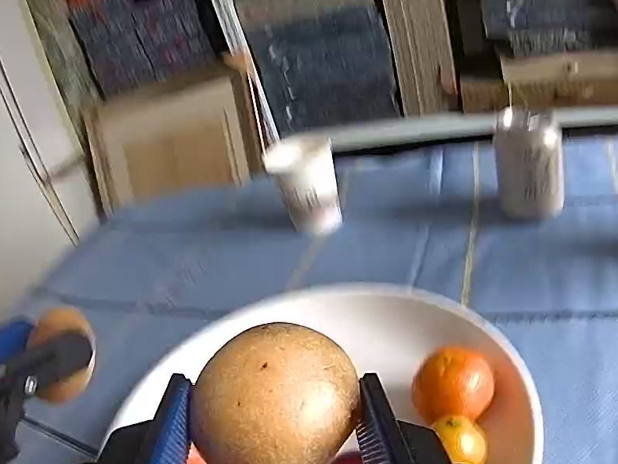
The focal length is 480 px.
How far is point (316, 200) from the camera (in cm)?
49.0
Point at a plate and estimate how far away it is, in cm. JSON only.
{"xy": [352, 299], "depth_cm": 34.8}
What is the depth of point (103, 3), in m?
1.421
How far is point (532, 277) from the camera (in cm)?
34.6
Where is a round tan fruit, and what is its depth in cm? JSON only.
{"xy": [274, 413], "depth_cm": 10.7}
